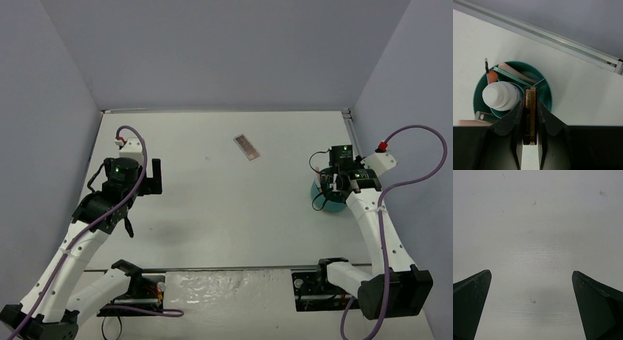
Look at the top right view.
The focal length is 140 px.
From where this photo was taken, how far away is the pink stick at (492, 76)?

Roughly 0.249 metres from the viewpoint.

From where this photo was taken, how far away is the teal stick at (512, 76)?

Roughly 0.269 metres from the viewpoint.

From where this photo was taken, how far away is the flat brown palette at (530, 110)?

Roughly 0.126 metres from the viewpoint.

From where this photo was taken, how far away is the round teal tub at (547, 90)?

Roughly 0.267 metres from the viewpoint.

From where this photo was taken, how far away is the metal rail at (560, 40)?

Roughly 0.366 metres from the viewpoint.

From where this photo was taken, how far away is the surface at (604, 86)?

Roughly 0.329 metres from the viewpoint.

